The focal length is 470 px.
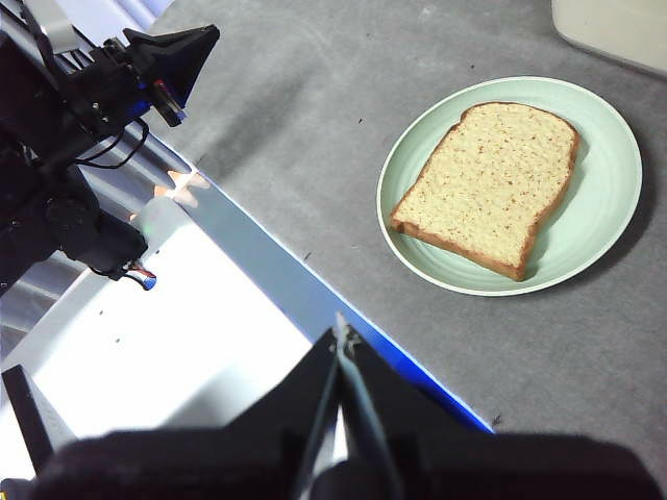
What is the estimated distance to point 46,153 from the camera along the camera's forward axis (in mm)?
372

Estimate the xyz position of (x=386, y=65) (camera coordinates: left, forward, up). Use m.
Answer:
(-0.047, 0.504, 0.197)

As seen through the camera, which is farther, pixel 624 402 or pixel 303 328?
pixel 303 328

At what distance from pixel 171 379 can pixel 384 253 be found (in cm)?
23.3

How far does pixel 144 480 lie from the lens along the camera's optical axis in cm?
5.2

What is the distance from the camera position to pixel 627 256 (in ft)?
1.086

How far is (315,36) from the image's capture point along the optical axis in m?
0.570

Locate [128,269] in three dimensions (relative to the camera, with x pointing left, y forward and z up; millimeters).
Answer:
(227, 503, -22)

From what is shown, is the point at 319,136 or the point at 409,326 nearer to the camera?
the point at 409,326

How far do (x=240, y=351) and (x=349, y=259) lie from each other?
0.429 ft

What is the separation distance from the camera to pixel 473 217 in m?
0.367

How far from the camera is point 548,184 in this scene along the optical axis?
355 mm

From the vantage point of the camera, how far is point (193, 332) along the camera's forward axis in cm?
45.8

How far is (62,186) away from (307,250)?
21.6 centimetres

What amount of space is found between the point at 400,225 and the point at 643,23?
22.5cm

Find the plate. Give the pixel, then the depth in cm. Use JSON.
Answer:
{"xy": [615, 188], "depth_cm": 34.9}

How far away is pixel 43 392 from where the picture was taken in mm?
505

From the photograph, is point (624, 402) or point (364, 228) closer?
point (624, 402)
